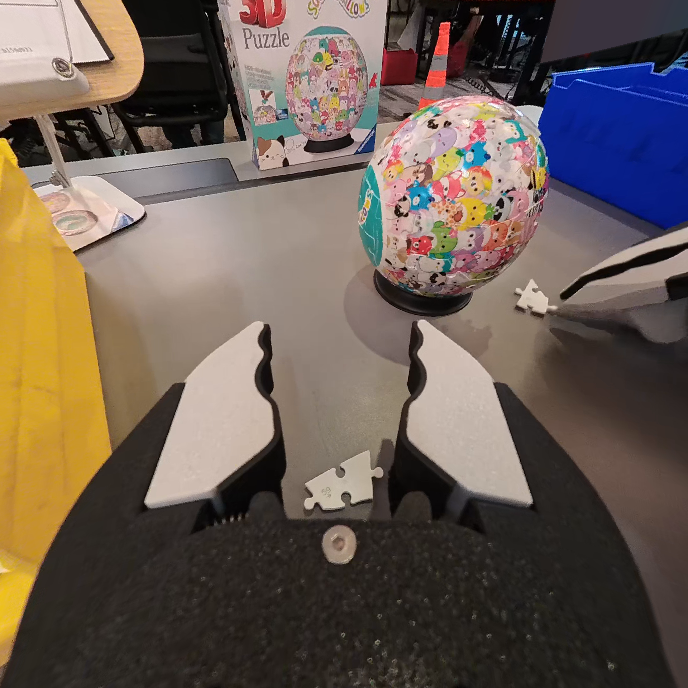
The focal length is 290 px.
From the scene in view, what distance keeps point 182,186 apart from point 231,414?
427 millimetres

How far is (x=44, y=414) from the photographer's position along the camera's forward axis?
119mm

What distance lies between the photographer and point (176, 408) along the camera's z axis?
8.0cm

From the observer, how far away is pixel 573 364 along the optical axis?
0.21 m

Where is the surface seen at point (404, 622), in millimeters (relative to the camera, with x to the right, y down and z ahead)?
(9, 39, 41)

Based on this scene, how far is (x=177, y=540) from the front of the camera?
0.05 m

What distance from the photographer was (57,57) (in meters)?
0.21

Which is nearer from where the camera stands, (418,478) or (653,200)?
(418,478)

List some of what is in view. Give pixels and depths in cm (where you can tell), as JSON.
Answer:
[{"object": "blue bin", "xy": [614, 141], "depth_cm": 33.8}, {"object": "puzzle box", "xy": [309, 82], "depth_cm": 37.0}, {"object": "black ring stand", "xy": [421, 301]}, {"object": "yellow bin", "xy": [37, 335], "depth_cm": 13.9}, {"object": "colourful puzzle ball", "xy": [452, 208], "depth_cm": 16.1}]

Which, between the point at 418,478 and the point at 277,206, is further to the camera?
the point at 277,206

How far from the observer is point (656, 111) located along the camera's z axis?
11.72 inches

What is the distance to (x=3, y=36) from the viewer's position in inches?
8.04

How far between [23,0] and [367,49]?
13.22 inches

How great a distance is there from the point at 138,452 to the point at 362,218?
0.19m

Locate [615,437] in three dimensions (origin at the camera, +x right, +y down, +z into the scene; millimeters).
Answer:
(170, 59, 181)

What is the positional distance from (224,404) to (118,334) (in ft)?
0.69

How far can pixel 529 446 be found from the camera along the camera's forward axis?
0.07m

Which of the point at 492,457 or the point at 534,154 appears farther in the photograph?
the point at 534,154
